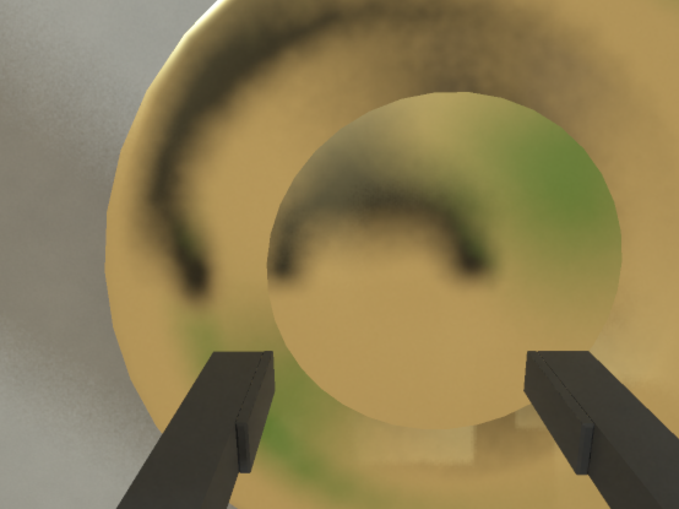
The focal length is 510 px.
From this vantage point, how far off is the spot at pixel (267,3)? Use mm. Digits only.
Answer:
120
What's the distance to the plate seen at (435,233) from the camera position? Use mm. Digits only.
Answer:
151
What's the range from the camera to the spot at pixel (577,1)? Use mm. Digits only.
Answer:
123
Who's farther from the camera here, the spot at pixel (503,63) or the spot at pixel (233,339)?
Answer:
spot at pixel (233,339)
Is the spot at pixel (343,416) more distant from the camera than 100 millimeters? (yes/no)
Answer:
Yes.
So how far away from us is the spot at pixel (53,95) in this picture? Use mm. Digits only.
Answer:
145
